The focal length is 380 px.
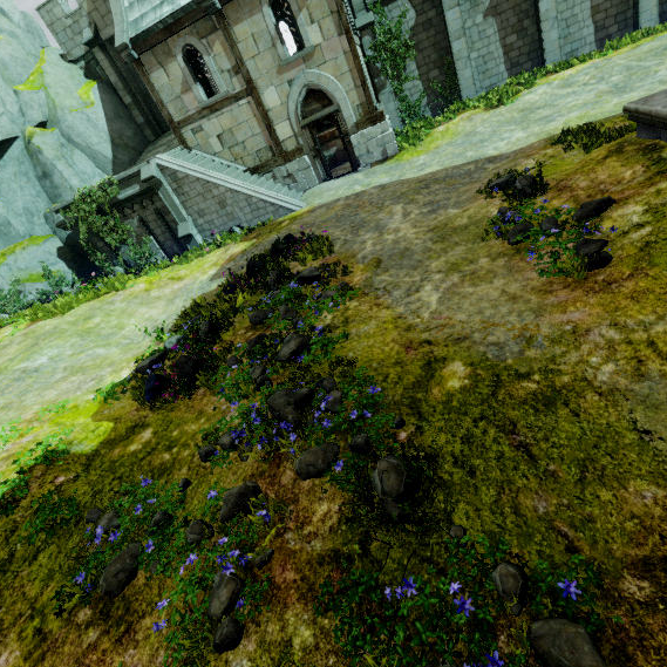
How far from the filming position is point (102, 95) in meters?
19.4

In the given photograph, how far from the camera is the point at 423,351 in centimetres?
524

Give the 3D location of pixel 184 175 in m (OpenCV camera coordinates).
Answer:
(-5.86, -6.28, 15.05)

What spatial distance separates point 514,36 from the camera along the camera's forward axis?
16.4m

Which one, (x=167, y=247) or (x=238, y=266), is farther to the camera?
(x=167, y=247)

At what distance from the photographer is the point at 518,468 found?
11.2 ft

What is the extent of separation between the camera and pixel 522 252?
20.4 feet

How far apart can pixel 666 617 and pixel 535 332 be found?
3.01 meters

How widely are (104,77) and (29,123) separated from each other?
15.8 feet

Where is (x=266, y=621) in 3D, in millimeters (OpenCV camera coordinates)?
(-564, 2474, 3288)

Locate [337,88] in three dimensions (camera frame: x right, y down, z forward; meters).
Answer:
(0.18, -9.77, 14.81)

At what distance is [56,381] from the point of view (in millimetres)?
9170

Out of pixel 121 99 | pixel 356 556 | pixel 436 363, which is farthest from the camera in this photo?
pixel 121 99

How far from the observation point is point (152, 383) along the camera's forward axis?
7.22 m

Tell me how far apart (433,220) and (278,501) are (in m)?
7.33

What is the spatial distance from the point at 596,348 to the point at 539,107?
13.4 m

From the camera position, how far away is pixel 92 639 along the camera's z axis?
3840 mm

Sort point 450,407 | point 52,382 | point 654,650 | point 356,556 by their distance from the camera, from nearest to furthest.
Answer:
point 654,650
point 356,556
point 450,407
point 52,382

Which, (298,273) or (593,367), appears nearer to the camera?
(593,367)

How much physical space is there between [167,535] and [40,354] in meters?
8.76

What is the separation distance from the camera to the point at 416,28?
16857mm

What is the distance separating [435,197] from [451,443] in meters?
8.38

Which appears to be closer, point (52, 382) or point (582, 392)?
point (582, 392)
